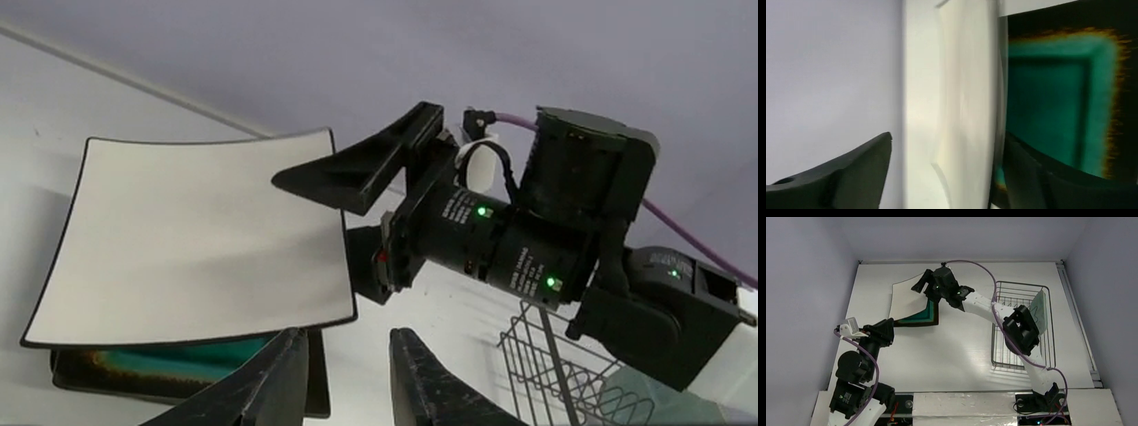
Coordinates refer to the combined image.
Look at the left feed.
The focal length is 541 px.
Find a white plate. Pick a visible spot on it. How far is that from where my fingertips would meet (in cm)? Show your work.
Where the fingertips would meet: at (346, 337), depth ≈ 14.9 cm
White plate: at (199, 236), depth ≈ 40.3 cm
Forward = object depth - fingertip depth = 40.3 - 14.9 = 25.4 cm
Right of the fingertips ≈ -12.0 cm
Down from the fingertips ≈ -4.7 cm
Straight-line distance = √(forward² + right² + down²) = √(25.4² + (-12.0)² + (-4.7)²) = 28.5 cm
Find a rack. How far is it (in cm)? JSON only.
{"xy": [543, 353], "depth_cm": 74.0}
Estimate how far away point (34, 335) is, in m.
0.34
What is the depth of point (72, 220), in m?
0.40
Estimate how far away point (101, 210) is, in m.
0.41
